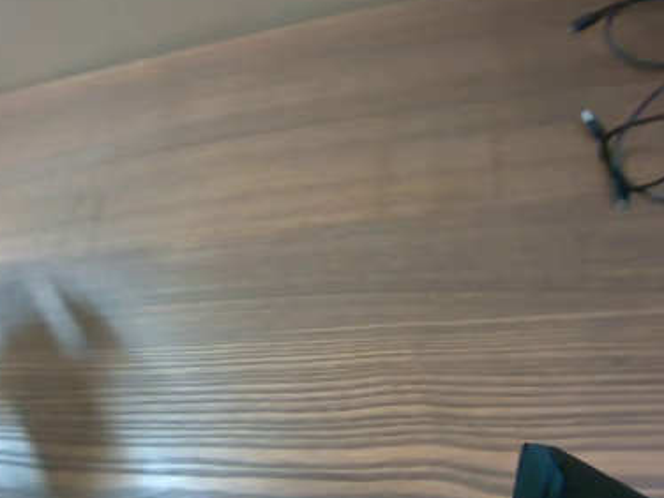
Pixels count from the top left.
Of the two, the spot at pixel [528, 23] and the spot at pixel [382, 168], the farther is the spot at pixel [528, 23].
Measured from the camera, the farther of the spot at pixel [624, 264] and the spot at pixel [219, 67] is the spot at pixel [219, 67].
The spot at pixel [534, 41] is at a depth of 0.69m.
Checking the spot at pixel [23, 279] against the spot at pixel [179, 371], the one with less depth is the spot at pixel [179, 371].
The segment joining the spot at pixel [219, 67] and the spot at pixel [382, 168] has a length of 0.33m.
